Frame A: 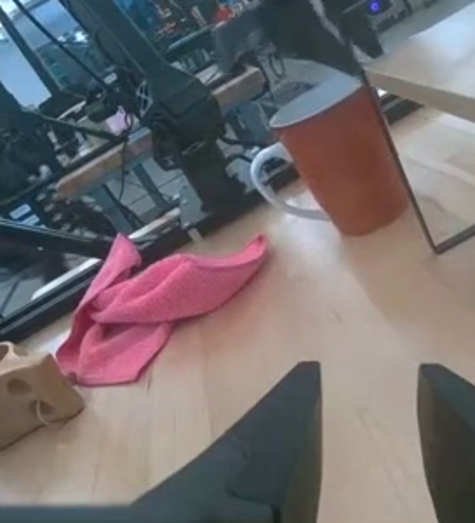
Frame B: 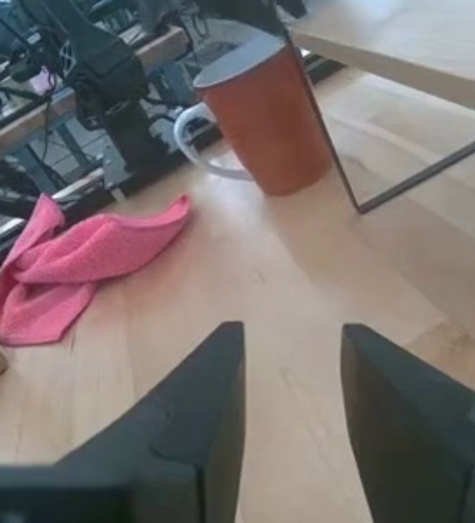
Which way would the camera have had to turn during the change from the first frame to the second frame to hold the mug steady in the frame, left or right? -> left
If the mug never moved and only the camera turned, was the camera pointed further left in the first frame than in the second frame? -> yes
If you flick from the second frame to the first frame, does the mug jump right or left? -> right
